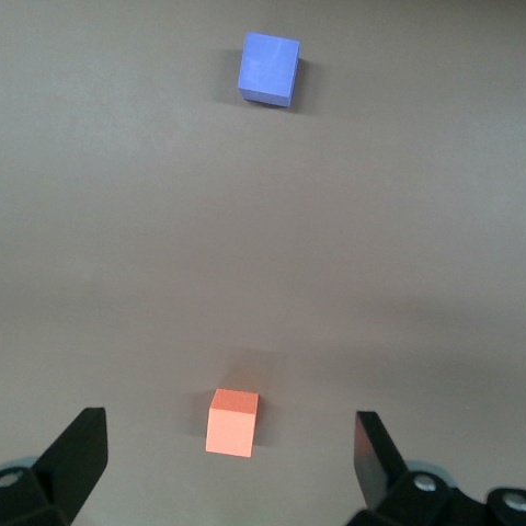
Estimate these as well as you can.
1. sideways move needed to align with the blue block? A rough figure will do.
Right: 2 centimeters.
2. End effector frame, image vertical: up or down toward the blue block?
Up.
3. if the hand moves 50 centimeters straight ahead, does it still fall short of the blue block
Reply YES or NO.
NO.
